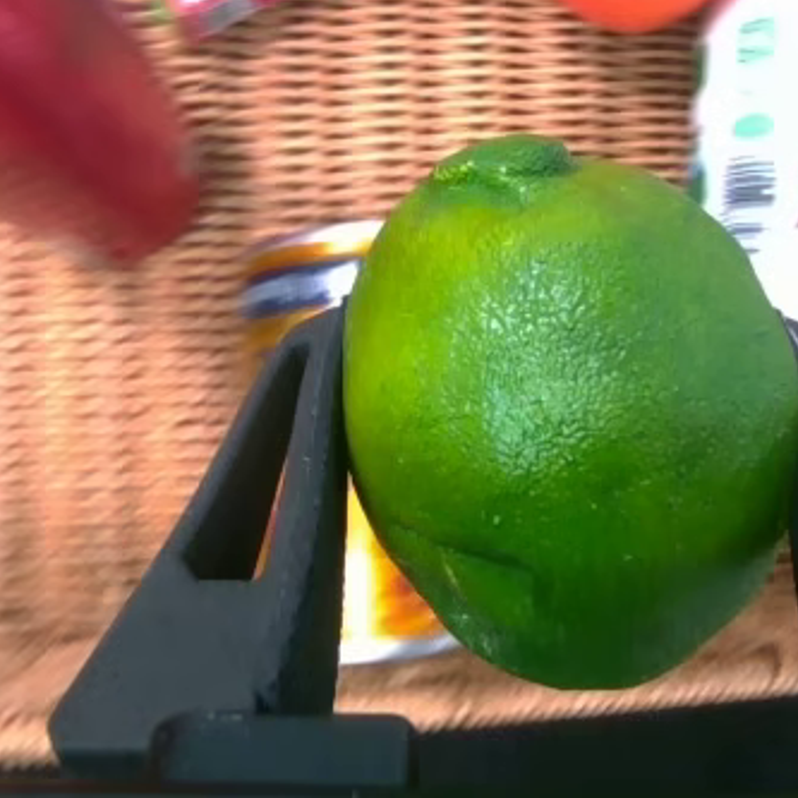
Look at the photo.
width (the green lime) (m): 0.072
d(the green lime at x=571, y=403, the white drink bottle at x=777, y=113) (m): 0.157
range to the white drink bottle (m): 0.210
